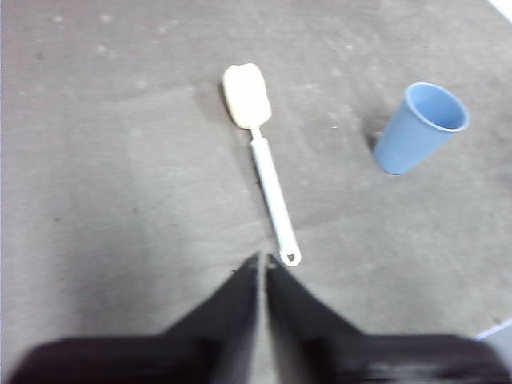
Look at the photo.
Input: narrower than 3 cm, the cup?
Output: nope
